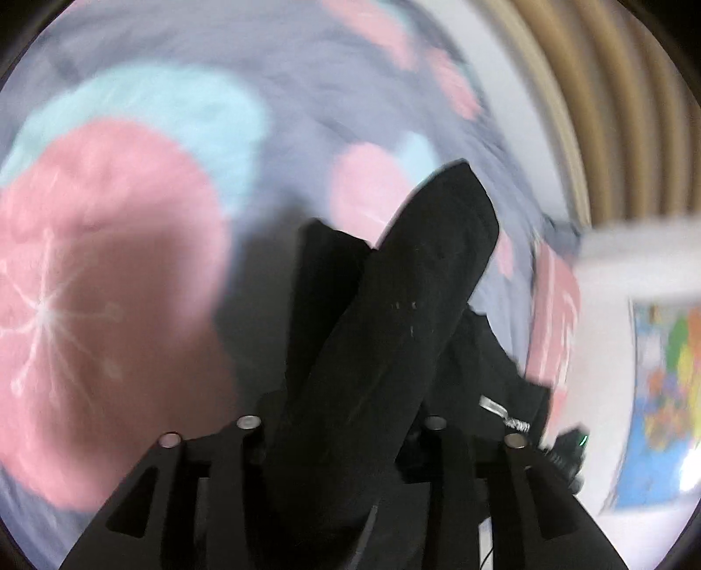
(1) How far does the spot at (267, 354) lie from the point of view of this shot?
(A) 4 centimetres
(B) 16 centimetres
(C) 8 centimetres
(D) 2 centimetres
Solution: (B) 16 centimetres
(2) Okay, the spot at (554, 421) versus the spot at (161, 261): which one's closer to the camera?
(A) the spot at (554, 421)
(B) the spot at (161, 261)
Solution: (B) the spot at (161, 261)
(3) What is the depth value of the spot at (168, 216)?
(A) 5 centimetres
(B) 12 centimetres
(C) 7 centimetres
(D) 19 centimetres
Solution: (B) 12 centimetres
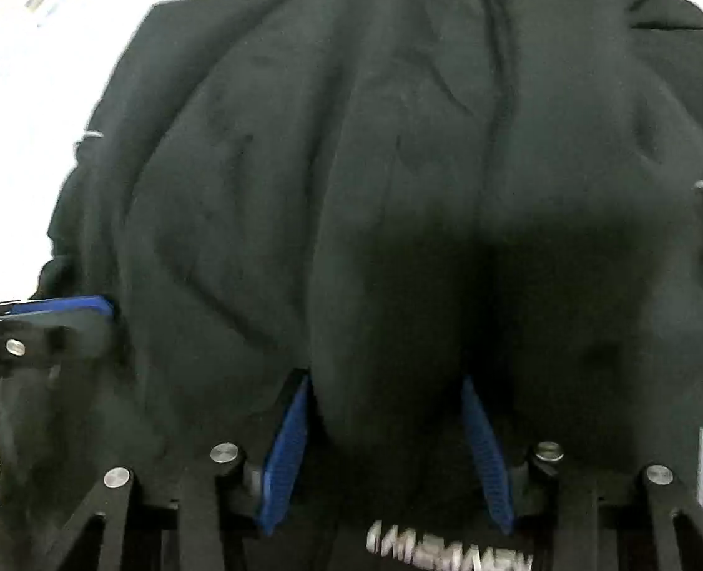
(4) How far does the spot at (196, 196) lie from the point of view of this shot?
(A) 21 centimetres
(B) 15 centimetres
(C) 10 centimetres
Solution: (B) 15 centimetres
(5) Okay, the spot at (546, 191) versus the spot at (557, 456): which one's closer to the camera?
(A) the spot at (546, 191)
(B) the spot at (557, 456)
Solution: (B) the spot at (557, 456)
(6) What is the depth value of the spot at (211, 42)?
(A) 17 centimetres
(B) 24 centimetres
Solution: (A) 17 centimetres
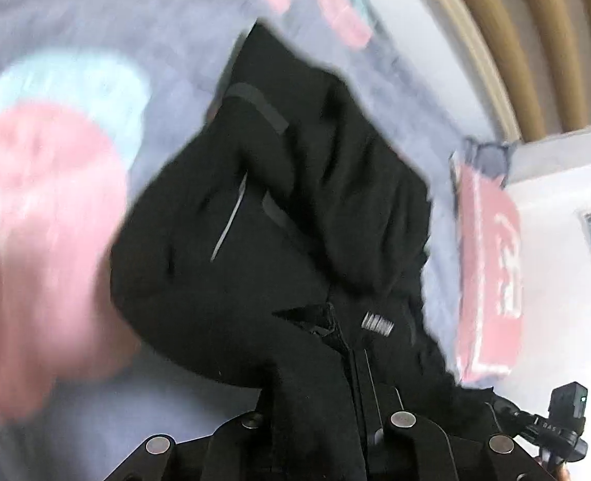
(7) How far does the spot at (186, 277) lie from the point of view of this shot?
(A) 10 centimetres
(B) 15 centimetres
(C) 22 centimetres
Solution: (C) 22 centimetres
(8) Okay, the spot at (240, 175) versus the spot at (440, 335): which one's closer to the camera?
(A) the spot at (240, 175)
(B) the spot at (440, 335)
Solution: (A) the spot at (240, 175)
(9) What is the depth value of the spot at (357, 0)?
(A) 130 centimetres
(B) 66 centimetres
Solution: (B) 66 centimetres
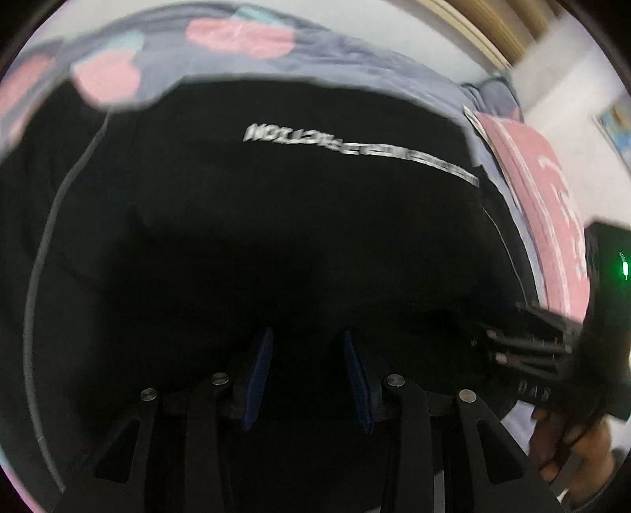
(10) How far does the spot at (366, 266) lie from the point of view of this shot?
(A) 13 centimetres
(B) 8 centimetres
Solution: (A) 13 centimetres
(11) What is the depth value of the spot at (314, 291)?
(A) 35 centimetres
(B) 21 centimetres
(C) 12 centimetres
(D) 7 centimetres
Solution: (C) 12 centimetres
